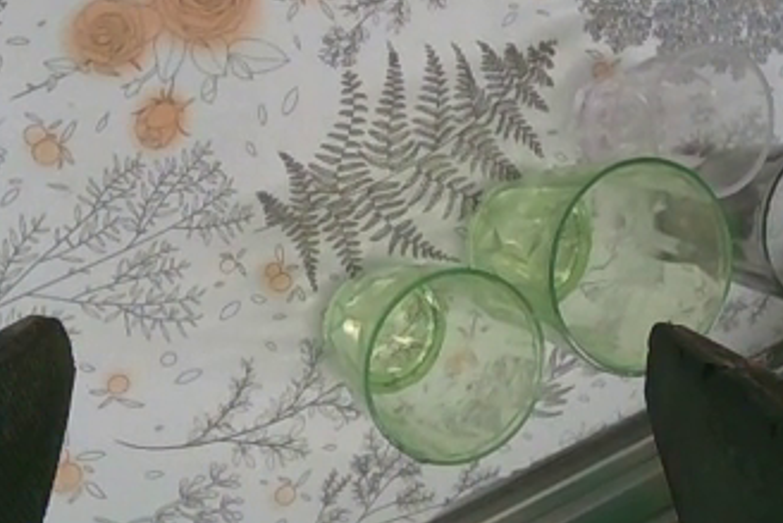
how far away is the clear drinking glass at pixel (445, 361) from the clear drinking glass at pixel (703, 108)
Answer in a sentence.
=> Taking depth into account, the clear drinking glass at pixel (703, 108) and the clear drinking glass at pixel (445, 361) are 16.8 centimeters apart.
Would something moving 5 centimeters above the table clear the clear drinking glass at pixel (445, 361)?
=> no
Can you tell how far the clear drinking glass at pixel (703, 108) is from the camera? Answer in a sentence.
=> From the look of it, the clear drinking glass at pixel (703, 108) is 43.0 centimeters from the camera.
